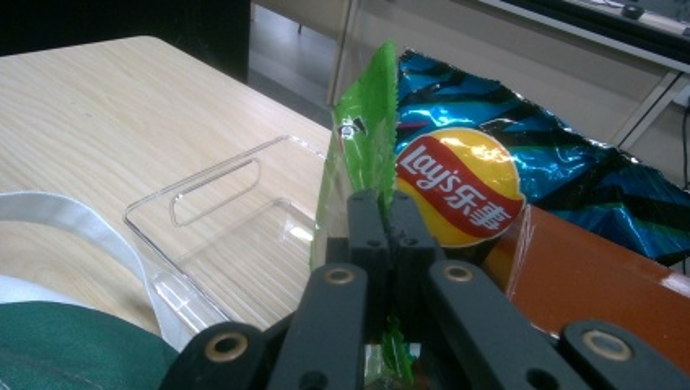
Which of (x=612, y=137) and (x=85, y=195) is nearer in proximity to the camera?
(x=85, y=195)

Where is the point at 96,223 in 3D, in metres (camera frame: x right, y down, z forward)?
(-0.164, 0.018, 0.233)

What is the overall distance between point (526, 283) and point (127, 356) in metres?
0.142

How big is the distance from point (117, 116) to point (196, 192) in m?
0.168

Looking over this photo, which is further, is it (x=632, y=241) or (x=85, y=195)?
(x=85, y=195)

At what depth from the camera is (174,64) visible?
543 millimetres

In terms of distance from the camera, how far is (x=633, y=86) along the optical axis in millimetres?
1137

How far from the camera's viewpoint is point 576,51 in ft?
3.824

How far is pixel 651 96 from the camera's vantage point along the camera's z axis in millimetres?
1116

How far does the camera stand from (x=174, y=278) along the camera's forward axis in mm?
274

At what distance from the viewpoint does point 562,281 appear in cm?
8.5

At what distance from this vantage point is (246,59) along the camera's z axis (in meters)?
1.445

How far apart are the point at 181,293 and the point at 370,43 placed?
4.929ft

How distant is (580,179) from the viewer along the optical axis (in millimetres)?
138

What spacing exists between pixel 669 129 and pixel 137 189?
4.856 ft

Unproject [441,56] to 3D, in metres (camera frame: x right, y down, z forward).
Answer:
(0.386, -0.559, 1.406)

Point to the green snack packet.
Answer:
[363,138]

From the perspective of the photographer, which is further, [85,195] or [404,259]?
[85,195]
